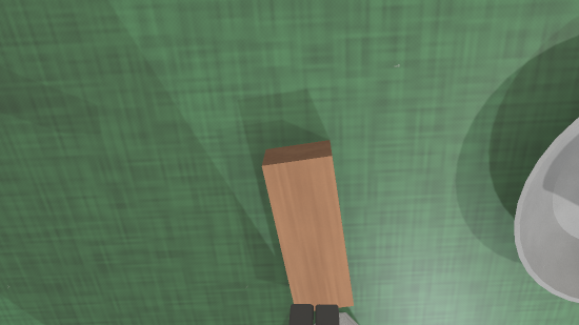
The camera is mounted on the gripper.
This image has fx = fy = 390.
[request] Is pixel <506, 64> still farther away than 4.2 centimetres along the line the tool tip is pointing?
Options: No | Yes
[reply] Yes
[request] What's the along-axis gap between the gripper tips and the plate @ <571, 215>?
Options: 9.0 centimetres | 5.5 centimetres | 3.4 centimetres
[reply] 9.0 centimetres
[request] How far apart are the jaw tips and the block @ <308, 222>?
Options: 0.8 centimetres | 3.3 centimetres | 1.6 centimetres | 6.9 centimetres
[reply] 6.9 centimetres
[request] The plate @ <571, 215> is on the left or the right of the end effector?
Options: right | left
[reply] right
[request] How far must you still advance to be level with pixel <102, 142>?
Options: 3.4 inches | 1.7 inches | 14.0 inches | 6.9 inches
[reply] 3.4 inches
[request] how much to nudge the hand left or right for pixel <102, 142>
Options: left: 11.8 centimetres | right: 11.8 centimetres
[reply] left: 11.8 centimetres
